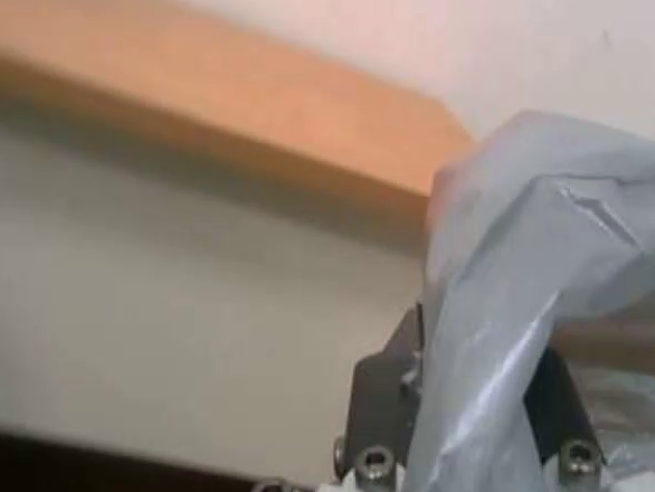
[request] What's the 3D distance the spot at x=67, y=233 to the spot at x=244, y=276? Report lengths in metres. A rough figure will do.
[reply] about 0.09 metres
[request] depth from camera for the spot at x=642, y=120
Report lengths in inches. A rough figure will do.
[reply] about 24 inches
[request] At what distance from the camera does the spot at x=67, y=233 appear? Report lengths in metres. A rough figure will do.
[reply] about 0.30 metres
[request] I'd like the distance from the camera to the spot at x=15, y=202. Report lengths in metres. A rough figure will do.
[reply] about 0.29 metres
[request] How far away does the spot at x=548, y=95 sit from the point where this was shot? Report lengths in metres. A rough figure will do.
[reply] about 0.61 metres
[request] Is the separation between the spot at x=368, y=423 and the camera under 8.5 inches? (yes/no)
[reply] yes
